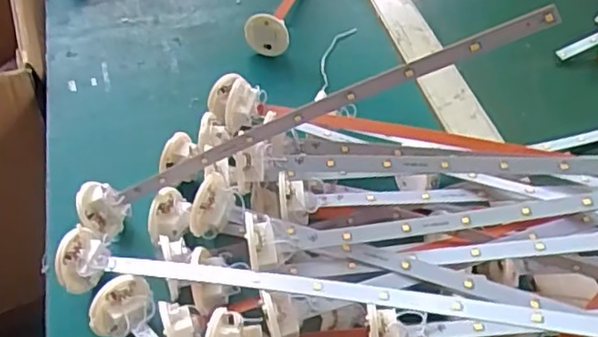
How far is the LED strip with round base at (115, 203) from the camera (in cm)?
34.9
